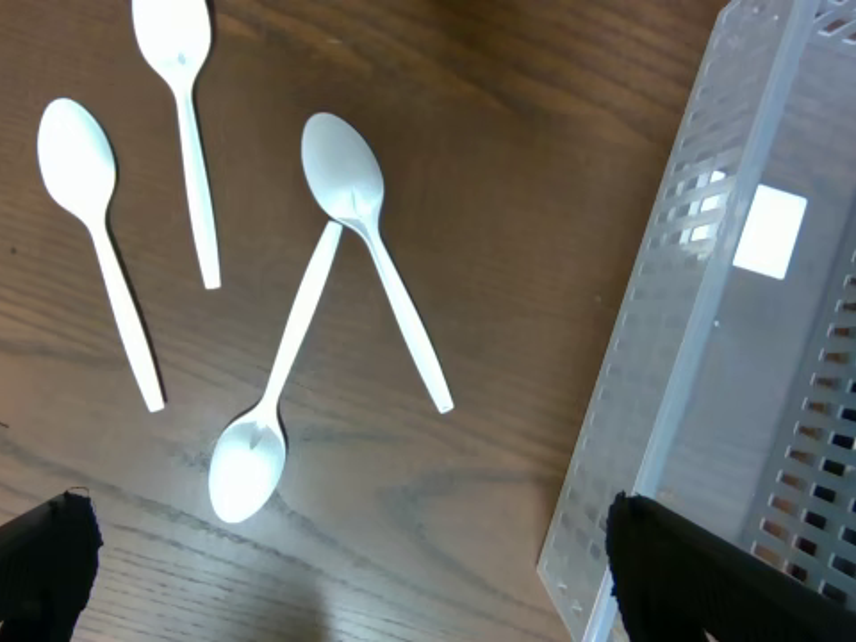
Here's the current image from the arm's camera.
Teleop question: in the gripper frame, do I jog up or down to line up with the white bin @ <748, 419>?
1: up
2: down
2: down
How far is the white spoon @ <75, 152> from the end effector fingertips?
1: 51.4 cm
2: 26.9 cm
2: 26.9 cm
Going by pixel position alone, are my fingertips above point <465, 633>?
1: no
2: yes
2: yes
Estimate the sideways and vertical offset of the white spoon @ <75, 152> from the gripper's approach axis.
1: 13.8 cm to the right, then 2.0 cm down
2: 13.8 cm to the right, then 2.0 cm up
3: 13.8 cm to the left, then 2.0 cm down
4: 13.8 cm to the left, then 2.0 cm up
4: 13.8 cm to the left, then 2.0 cm up
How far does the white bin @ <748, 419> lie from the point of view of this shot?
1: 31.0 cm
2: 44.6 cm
1: 31.0 cm
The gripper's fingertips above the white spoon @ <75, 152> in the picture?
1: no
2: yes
1: no
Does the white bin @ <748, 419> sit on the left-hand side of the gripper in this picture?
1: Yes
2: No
2: No
